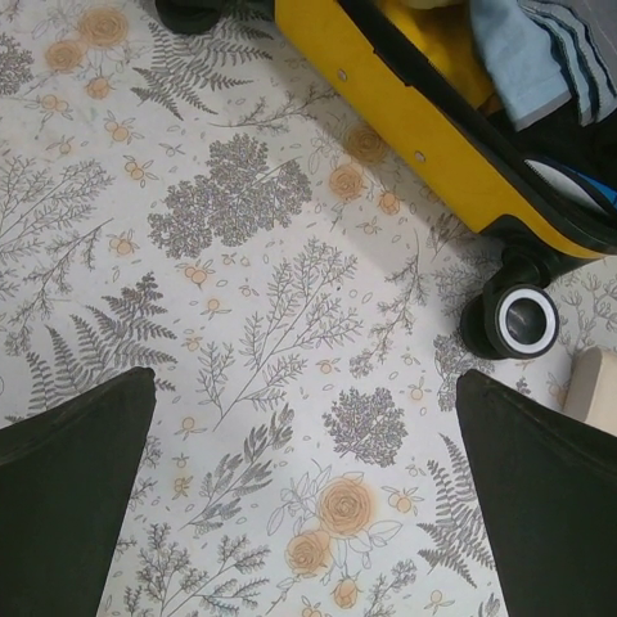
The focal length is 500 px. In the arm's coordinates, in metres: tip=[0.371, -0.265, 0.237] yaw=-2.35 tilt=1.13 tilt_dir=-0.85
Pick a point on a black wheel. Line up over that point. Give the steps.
Black wheel: at (473, 330)
Where the gripper would land: (260, 416)
Offset right in the picture ≈ 0.157 m
Offset up in the picture ≈ 0.064 m
Picture right, in the arm's axes = (cos(yaw), sin(yaw)) = (cos(-2.35), sin(-2.35)) = (-0.703, -0.711)
Picture up, in the arm's axes = (-sin(yaw), cos(yaw)) = (0.711, -0.703)
Move = offset right × picture right + offset up × picture up = 0.157 × (-0.703, -0.711) + 0.064 × (0.711, -0.703) = (-0.065, -0.157) m
Target = tip + move = (0.371, -0.265) + (-0.065, -0.157) = (0.306, -0.422) m
Length of the move = √((-0.065)² + (-0.157)²) = 0.170 m
Already lined up (within 0.02 m)? 0.170 ≥ 0.02, so no
